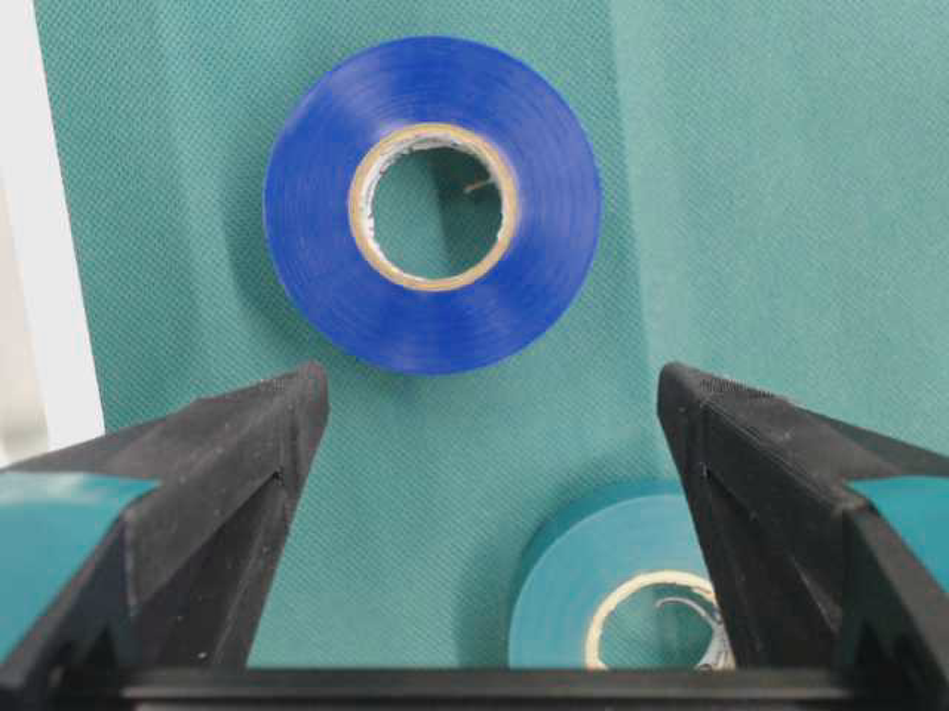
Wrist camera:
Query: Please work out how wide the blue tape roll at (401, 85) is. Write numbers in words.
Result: seven centimetres
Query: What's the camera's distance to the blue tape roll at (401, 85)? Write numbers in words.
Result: twenty-one centimetres
